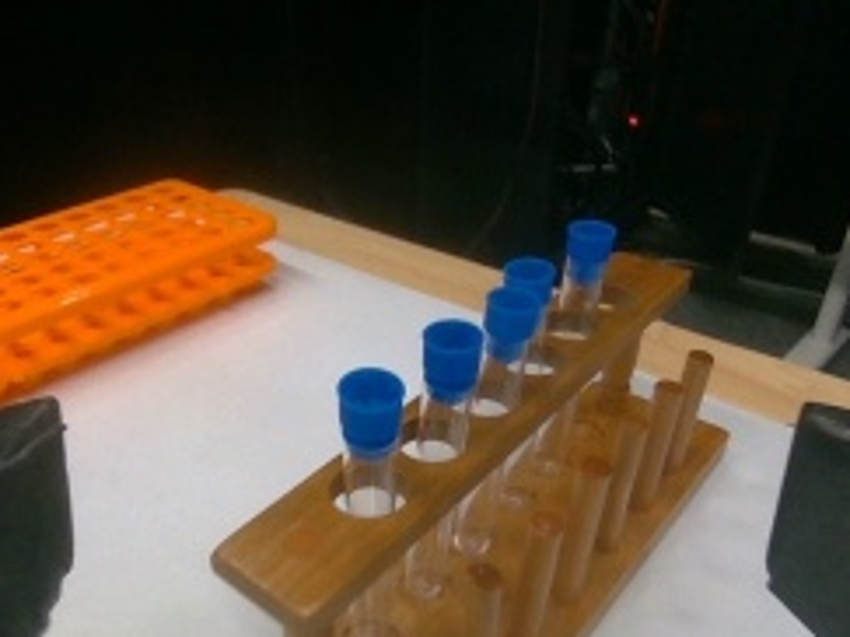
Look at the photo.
Question: If you number the objects in this photo along a horizontal line so that the blue cap seen at (x=372, y=390) gets a smaller number than the blue-capped test tube seen at (x=592, y=232), do you start counting from the right or left?
[A] left
[B] right
Answer: [A] left

Question: For an arm entering from the right edge of the camera's view, which of the blue cap seen at (x=372, y=390) or the blue-capped test tube seen at (x=592, y=232) is first in line?
[A] the blue cap
[B] the blue-capped test tube
Answer: [B] the blue-capped test tube

